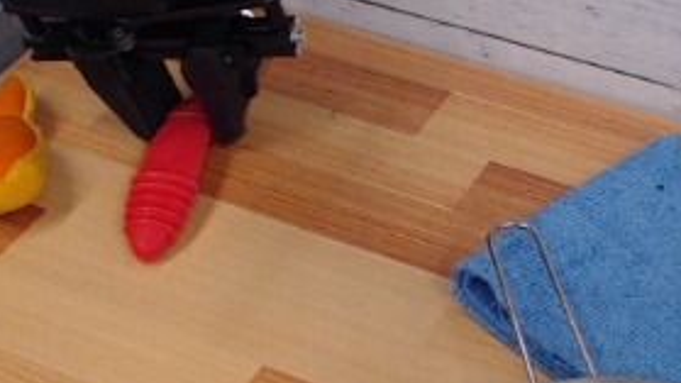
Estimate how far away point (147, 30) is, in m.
0.518
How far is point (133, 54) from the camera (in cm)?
52.3
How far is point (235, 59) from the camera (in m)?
0.515
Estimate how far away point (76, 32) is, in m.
0.517
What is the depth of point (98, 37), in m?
0.518
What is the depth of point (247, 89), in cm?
54.9
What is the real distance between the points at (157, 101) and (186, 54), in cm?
5.3
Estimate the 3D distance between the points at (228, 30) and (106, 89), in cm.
5.2
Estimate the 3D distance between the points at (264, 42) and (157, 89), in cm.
6.8
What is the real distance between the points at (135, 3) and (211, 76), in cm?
3.6
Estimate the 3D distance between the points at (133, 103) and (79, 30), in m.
0.034
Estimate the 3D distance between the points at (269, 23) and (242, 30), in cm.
1.3
